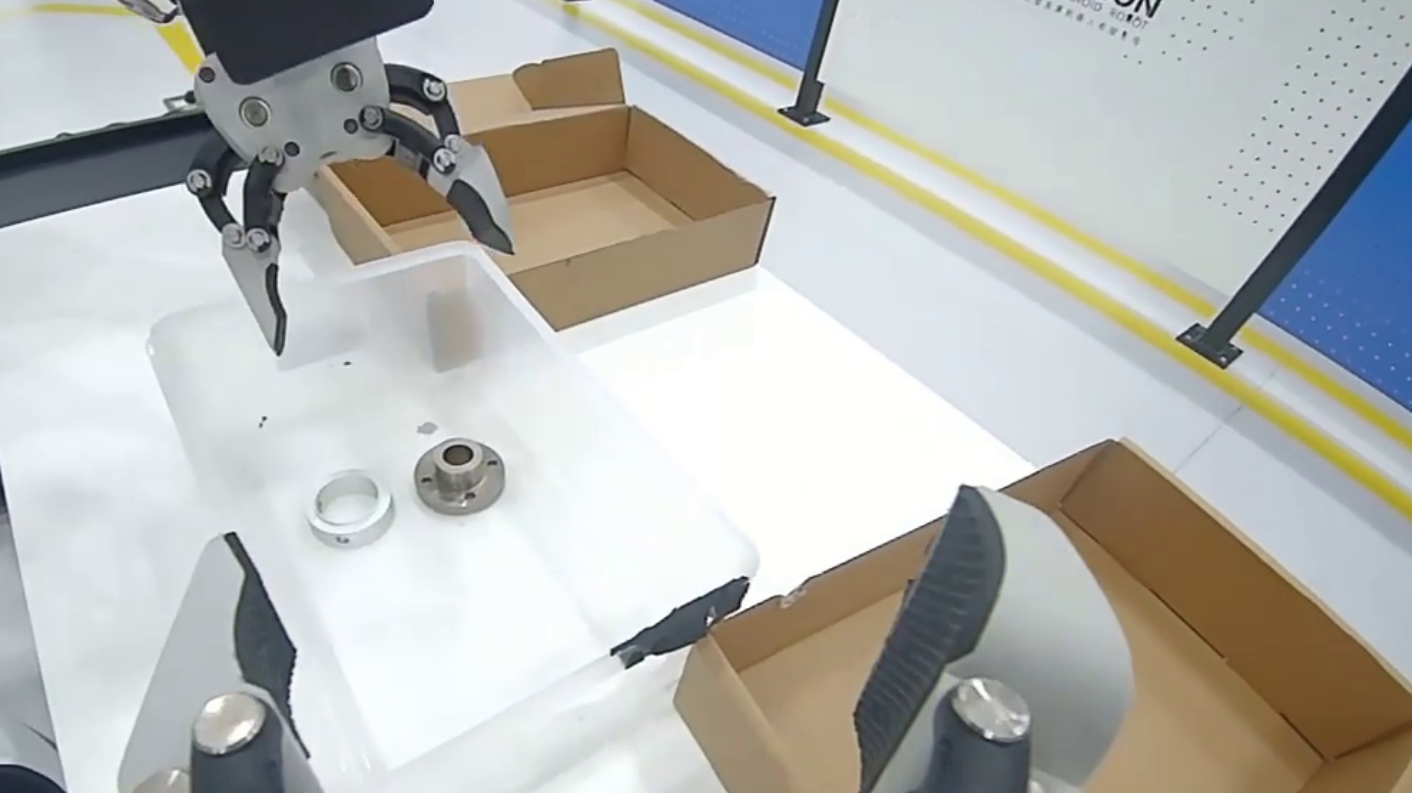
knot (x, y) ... No knot visible
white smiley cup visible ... NO
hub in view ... YES
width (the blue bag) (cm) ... Not in view
